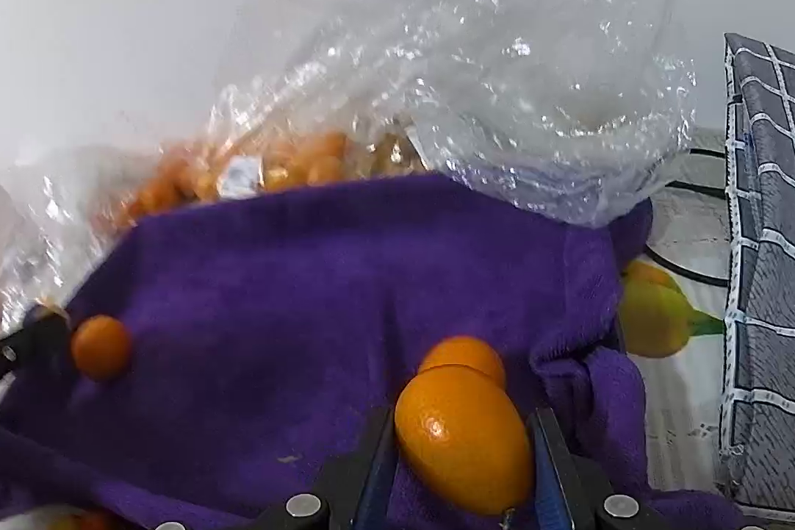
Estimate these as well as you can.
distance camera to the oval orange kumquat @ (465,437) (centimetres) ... 10.2
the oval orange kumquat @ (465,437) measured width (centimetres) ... 2.9
